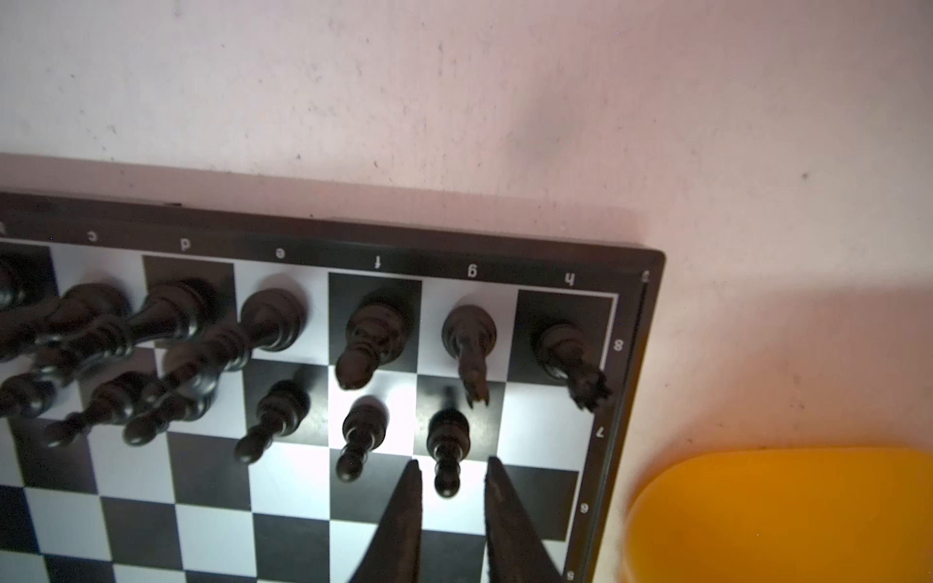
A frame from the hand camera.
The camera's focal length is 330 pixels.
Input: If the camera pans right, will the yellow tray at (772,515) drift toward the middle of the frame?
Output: yes
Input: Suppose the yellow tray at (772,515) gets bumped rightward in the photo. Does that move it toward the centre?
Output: no
